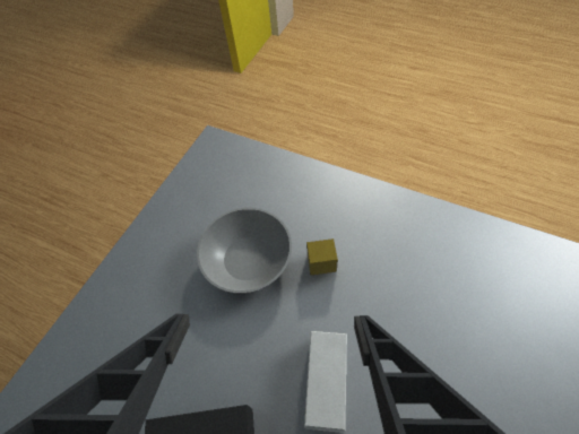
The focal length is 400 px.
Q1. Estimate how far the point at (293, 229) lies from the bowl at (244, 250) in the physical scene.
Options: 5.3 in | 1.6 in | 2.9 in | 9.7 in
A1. 2.9 in

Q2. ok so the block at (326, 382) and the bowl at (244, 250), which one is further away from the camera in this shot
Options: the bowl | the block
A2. the bowl

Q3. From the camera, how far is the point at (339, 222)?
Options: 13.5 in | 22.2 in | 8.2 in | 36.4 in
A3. 22.2 in

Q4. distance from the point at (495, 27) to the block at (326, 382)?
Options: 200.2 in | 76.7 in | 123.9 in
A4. 76.7 in

